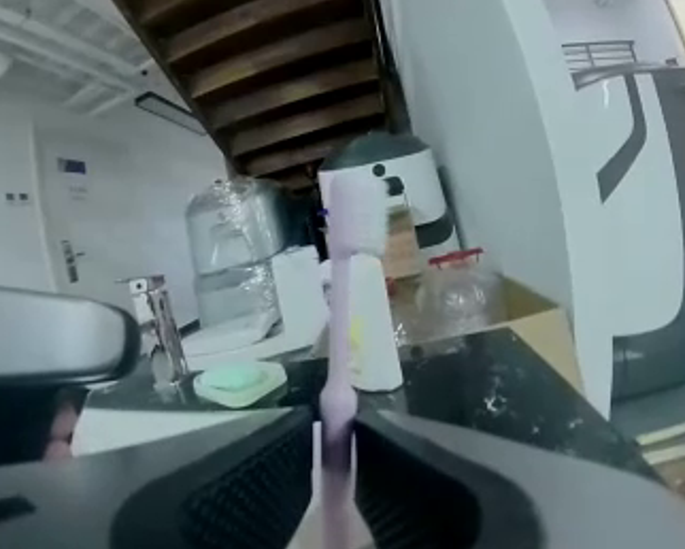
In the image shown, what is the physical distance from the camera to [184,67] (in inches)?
60.40

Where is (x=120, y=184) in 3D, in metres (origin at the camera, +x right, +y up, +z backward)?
(-2.043, 0.810, -2.538)

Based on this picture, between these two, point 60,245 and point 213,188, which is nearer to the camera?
point 213,188

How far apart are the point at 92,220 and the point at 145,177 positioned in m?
0.836

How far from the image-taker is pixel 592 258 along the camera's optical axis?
55.1cm

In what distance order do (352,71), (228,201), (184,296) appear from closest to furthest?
(228,201), (352,71), (184,296)

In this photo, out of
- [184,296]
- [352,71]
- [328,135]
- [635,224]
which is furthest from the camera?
[184,296]

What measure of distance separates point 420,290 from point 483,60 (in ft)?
2.318

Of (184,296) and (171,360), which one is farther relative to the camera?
(184,296)

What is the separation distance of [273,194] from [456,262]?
937 mm

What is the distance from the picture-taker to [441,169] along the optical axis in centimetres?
152.3

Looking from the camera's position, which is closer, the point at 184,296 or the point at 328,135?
the point at 328,135

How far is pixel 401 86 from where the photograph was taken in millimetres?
1993

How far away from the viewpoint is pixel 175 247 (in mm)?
3200

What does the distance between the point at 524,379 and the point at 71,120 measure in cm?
327.3

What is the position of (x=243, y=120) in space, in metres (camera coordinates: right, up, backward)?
(-0.650, 1.005, -1.917)

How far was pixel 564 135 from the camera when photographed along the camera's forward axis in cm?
52.0

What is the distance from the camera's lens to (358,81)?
1748 millimetres

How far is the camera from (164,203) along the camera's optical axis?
3119 mm

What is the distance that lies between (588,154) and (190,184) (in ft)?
12.890

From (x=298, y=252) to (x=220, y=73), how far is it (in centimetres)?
136.0

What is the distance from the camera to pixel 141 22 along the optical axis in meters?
1.208

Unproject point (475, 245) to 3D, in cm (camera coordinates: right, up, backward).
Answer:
(53.5, 11.2, -123.2)
